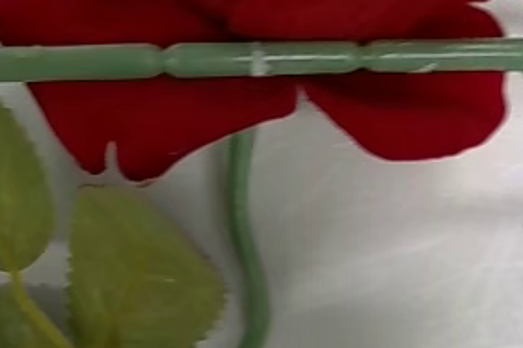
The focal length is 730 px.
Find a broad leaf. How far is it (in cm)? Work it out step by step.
Position in the image: (133, 287)
Opposite edges: (71, 280), (220, 280)
Size in the image = 220 - 71 = 149 px
Real size: about 3.0 cm
Distance = focal length * real size / size in the image = 730 * 3.0 / 149 = 14.7 cm
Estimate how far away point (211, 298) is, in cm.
14.8
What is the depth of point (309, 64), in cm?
12.4
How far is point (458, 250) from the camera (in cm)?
15.8
